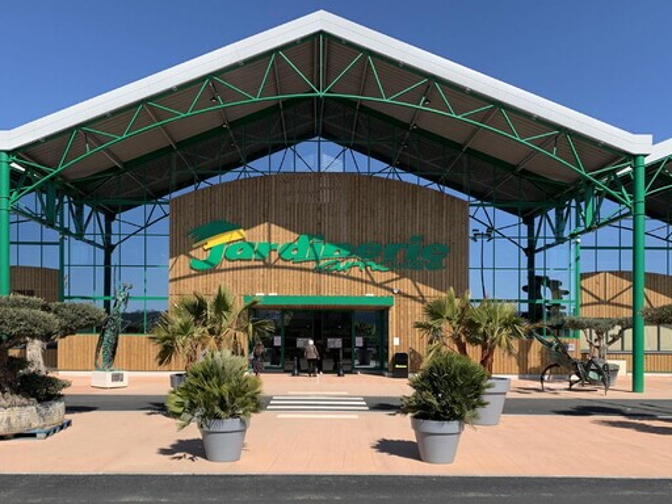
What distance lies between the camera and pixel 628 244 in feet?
86.7

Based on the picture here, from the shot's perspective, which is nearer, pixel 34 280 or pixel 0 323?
pixel 0 323

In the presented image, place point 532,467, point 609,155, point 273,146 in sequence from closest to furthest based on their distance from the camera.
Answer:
1. point 532,467
2. point 609,155
3. point 273,146

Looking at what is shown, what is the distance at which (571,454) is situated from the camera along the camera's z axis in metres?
9.71

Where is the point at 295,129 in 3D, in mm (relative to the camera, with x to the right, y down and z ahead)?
(-1575, -4816, 23925)

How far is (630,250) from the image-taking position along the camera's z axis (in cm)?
2632

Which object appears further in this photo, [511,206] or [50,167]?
[511,206]

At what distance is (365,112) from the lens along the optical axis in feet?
76.9

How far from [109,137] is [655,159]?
17719mm

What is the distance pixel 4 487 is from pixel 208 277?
1549 centimetres

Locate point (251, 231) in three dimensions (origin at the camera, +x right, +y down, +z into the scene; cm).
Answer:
(-322, -77, 2308)

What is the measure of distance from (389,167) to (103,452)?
55.8ft

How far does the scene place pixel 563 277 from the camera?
24568 mm

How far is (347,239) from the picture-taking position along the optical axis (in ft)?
75.9

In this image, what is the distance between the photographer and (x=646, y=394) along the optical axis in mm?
18448

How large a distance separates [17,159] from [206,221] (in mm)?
7025

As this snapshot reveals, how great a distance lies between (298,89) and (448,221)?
751cm

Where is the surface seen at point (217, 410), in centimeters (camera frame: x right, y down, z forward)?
(-167, 222, 850)

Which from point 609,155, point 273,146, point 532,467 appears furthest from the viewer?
point 273,146

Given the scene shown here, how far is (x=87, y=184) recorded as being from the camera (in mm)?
23657

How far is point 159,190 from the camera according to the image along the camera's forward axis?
81.3 ft

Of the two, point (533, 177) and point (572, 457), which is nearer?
point (572, 457)

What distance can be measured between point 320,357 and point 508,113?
11344mm
